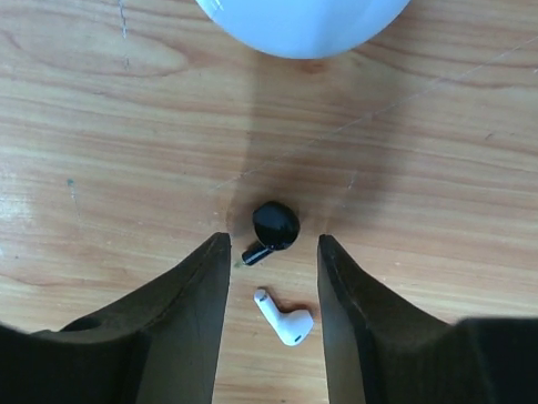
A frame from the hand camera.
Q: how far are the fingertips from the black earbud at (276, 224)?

0.3 in

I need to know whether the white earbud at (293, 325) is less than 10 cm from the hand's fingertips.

Yes

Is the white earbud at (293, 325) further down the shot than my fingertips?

Yes

